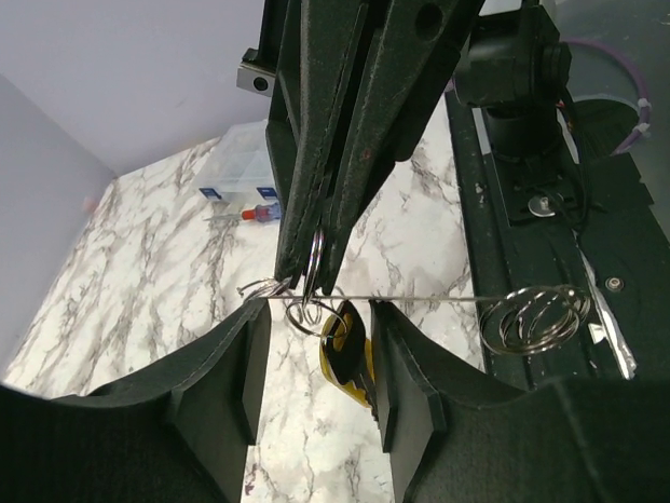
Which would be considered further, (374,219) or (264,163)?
(264,163)

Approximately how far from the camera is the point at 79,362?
0.575 m

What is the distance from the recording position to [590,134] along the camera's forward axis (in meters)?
0.421

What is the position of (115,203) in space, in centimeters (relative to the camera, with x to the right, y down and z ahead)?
(-42.7, -9.4, 82.6)

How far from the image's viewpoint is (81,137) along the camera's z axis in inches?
33.70

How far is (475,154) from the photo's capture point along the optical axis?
0.485m

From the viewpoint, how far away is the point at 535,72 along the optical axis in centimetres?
32.9

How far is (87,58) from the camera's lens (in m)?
0.722

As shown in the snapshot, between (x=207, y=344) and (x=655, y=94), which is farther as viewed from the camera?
(x=655, y=94)

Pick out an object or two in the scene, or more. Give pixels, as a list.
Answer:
- keyring [310,309]

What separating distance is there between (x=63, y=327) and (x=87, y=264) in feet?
0.413

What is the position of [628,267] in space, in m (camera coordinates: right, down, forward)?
(0.231, 0.012, 0.326)

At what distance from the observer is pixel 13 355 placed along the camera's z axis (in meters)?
0.663

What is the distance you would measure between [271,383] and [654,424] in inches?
16.09

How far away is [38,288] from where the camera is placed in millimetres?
734

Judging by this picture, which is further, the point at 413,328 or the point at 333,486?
the point at 333,486

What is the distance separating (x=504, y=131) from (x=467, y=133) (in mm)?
108

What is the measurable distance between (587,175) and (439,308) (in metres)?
0.185
